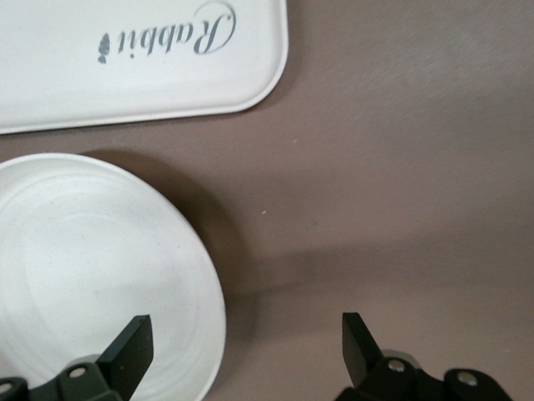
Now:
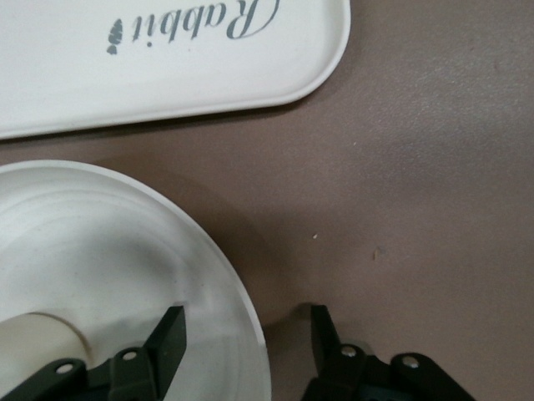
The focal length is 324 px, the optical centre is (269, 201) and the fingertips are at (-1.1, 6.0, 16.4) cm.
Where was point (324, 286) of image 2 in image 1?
[274, 251]
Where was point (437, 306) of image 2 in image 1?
[355, 265]
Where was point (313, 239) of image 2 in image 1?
[262, 214]
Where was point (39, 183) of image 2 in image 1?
[50, 168]
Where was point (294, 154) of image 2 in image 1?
[248, 148]
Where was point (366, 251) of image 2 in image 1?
[304, 224]
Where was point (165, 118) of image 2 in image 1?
[146, 119]
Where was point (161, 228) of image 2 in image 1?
[146, 205]
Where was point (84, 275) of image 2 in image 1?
[89, 238]
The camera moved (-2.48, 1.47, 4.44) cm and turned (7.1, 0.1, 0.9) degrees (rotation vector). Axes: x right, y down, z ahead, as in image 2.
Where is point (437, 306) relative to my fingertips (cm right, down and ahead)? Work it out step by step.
In image 1: (355, 265)
Lens distortion: small
Corrected for the turn = (355, 265) rotated by (-7.1, -0.1, -0.9) degrees = (359, 307)
Parallax in x = 359 − 437 = -78 px
Pixels from centre = 359 − 269 = 90 px
Depth = (focal length × move right − pixels from centre × move ahead) / parallax = (324 × (-2.48) − 90 × 4.44) / (-78) = (-803.52 − 399.6) / (-78) = -1203.12 / (-78) = 15.4 cm
Right of the camera = (x − centre x) × depth / focal length = (437 − 269) × 15.4 / 324 = 8.0 cm
Down from the camera = (y − centre y) × depth / focal length = (306 − 201) × 15.4 / 324 = 5.0 cm
From the fingertips = (right, down, depth) − fingertips = (8.0, 5.0, 15.4) − (-1.1, 6.0, 16.4) = (9.1, -1.0, -1.0) cm
Would the fingertips close on that exact spot? no
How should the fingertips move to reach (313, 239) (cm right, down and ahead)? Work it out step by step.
In image 1: (262, 214)
Lens distortion: small
Corrected for the turn = (262, 214) rotated by (-7.1, -0.1, -0.9) degrees = (262, 255)
Parallax in x = 262 − 313 = -51 px
Pixels from centre = 262 − 269 = -7 px
Depth = (focal length × move right − pixels from centre × move ahead) / parallax = (324 × (-2.48) − (-7) × 4.44) / (-51) = (-803.52 − (-31.08)) / (-51) = -772.44 / (-51) = 15.1 cm
Right of the camera = (x − centre x) × depth / focal length = (313 − 269) × 15.1 / 324 = 2.1 cm
Down from the camera = (y − centre y) × depth / focal length = (239 − 201) × 15.1 / 324 = 1.8 cm
From the fingertips = (right, down, depth) − fingertips = (2.1, 1.8, 15.1) − (-1.1, 6.0, 16.4) = (3.2, -4.2, -1.3) cm
Would the fingertips close on that exact spot? no
